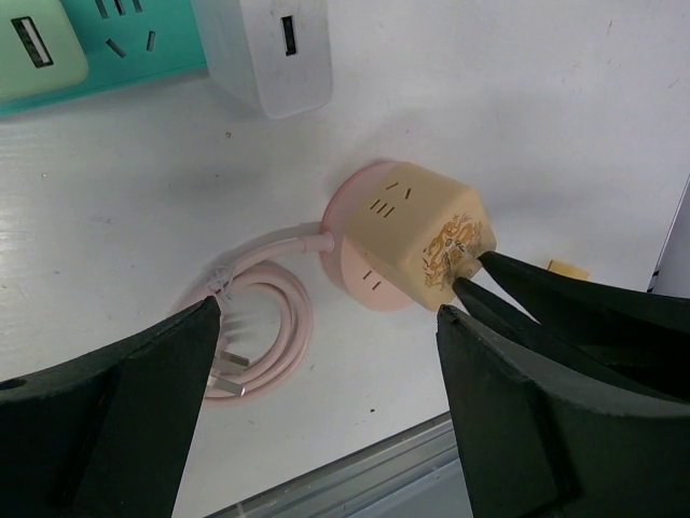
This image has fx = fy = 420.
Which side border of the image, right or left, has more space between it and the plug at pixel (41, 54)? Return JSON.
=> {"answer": "right"}
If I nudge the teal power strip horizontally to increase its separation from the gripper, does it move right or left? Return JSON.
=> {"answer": "left"}
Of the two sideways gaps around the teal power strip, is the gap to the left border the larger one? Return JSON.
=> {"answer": "no"}
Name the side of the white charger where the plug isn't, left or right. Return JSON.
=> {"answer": "right"}
